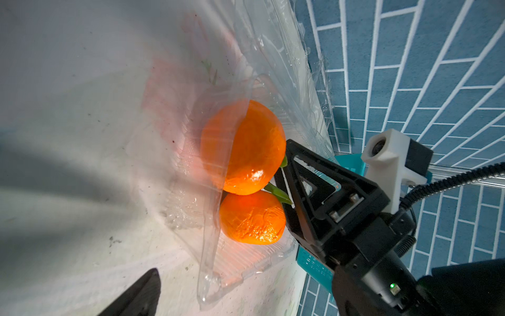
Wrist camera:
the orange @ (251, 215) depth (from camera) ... 14 centimeters
